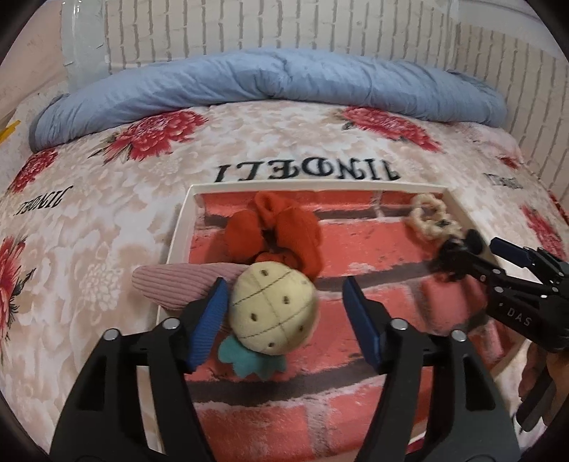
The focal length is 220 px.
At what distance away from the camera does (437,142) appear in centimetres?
44.7

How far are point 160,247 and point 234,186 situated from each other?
98 millimetres

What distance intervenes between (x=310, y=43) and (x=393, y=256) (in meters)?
0.998

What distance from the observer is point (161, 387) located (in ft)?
0.141

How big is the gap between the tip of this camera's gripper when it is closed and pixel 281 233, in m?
0.038

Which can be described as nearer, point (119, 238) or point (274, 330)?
point (274, 330)

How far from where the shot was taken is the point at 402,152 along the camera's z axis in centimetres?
35.7

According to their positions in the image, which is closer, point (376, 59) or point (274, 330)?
point (274, 330)

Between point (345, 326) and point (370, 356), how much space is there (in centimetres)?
8.9

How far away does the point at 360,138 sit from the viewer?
37.9cm

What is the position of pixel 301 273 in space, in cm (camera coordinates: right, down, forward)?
(1.1, 3.0, 13.8)

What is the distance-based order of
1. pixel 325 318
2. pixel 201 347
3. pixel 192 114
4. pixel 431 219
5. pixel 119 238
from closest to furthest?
pixel 201 347, pixel 325 318, pixel 119 238, pixel 431 219, pixel 192 114

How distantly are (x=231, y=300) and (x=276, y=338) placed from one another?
1.33 inches

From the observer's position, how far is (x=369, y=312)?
0.085 metres

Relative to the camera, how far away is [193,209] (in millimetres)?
209

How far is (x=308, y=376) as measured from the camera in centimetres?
12.5

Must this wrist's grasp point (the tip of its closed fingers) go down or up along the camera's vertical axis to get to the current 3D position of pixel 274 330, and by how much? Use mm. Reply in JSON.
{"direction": "down", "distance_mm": 23}

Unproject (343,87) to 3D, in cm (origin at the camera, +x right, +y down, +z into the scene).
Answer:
(16.6, -38.9, 51.2)

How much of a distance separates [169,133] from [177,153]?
110 millimetres

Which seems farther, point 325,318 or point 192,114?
point 192,114

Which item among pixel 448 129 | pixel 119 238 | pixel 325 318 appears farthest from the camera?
pixel 448 129

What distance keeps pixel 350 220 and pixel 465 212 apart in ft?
0.551

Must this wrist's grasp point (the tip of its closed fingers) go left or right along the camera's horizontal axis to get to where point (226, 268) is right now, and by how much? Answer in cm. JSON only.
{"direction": "left", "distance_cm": 3.6}

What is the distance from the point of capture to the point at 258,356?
115 mm

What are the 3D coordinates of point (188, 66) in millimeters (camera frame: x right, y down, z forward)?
(-271, -451, 454)

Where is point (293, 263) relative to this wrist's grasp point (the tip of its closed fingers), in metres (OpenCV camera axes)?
(0.007, -0.009, 0.018)

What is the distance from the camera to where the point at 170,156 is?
0.321m
